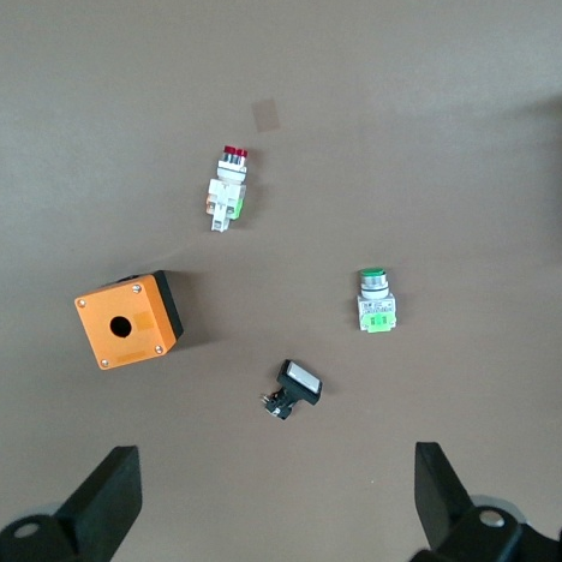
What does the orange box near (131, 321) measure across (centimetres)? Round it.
approx. 9 centimeters
